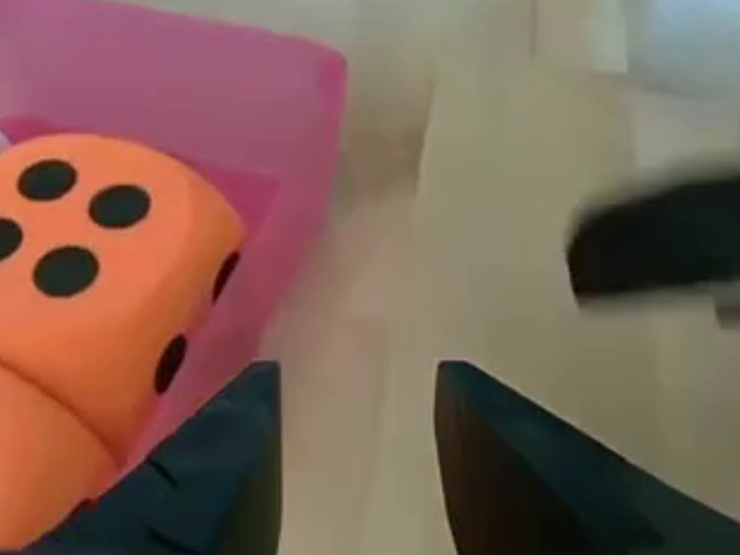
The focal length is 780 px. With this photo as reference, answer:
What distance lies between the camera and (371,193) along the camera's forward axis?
35.4cm

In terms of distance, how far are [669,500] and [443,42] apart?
0.390 metres

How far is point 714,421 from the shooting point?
28.8 cm

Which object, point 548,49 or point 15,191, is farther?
point 548,49

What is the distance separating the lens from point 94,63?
31.9cm

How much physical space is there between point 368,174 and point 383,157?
1.4cm

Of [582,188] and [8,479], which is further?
[582,188]

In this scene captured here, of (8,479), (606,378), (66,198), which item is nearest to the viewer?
(8,479)

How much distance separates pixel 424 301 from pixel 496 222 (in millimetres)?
57

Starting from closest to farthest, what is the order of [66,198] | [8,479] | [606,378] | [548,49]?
[8,479] → [66,198] → [606,378] → [548,49]

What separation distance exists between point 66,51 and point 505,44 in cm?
23.7

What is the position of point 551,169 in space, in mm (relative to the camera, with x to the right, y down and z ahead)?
(83, -51, 373)

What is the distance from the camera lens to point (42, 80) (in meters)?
0.330

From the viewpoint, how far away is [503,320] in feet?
1.029

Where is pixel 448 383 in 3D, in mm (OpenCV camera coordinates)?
(10, 14, 103)

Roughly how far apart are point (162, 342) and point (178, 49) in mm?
150

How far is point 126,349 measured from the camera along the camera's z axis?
0.196 meters

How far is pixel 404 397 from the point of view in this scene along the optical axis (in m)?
0.285

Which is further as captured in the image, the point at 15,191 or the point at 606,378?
the point at 606,378

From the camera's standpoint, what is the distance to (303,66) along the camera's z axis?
29.3 cm

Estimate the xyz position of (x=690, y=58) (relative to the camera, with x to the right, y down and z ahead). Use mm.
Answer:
(171, -118, 437)

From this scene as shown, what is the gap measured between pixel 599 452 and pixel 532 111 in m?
0.340

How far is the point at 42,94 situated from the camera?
33.5cm
